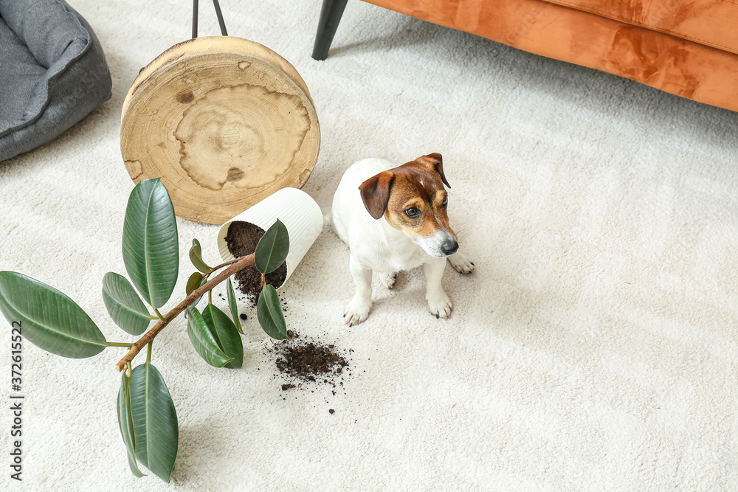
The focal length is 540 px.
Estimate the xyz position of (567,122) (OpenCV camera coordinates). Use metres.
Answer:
(0.68, -0.42, 1.85)

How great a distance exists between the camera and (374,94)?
1901mm

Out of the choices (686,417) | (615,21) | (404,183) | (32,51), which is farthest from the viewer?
(32,51)

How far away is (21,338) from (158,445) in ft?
1.81

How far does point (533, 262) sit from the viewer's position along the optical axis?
61.0 inches

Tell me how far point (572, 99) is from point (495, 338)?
985mm

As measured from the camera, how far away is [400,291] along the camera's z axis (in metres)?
1.49

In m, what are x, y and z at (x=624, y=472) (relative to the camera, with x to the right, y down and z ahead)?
(0.59, 0.52, 1.24)

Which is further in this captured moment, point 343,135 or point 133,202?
point 343,135

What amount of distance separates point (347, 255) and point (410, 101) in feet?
2.17

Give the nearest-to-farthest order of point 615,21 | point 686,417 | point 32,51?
1. point 686,417
2. point 615,21
3. point 32,51

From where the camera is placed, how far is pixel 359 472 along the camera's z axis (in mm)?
1221

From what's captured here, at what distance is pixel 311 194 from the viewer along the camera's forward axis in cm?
168

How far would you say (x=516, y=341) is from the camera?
4.63 feet

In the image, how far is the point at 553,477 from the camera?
1228 millimetres

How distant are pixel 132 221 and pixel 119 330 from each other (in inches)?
17.2

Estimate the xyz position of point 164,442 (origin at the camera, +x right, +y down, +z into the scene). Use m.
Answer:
(-0.41, 0.39, 1.08)

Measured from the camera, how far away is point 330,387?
1.32 m

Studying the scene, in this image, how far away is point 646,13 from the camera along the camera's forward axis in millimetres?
1481

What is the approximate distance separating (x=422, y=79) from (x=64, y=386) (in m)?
1.47

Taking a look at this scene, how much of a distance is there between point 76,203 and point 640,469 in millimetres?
1681

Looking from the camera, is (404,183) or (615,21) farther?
(615,21)

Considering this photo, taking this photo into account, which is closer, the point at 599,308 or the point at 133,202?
the point at 133,202
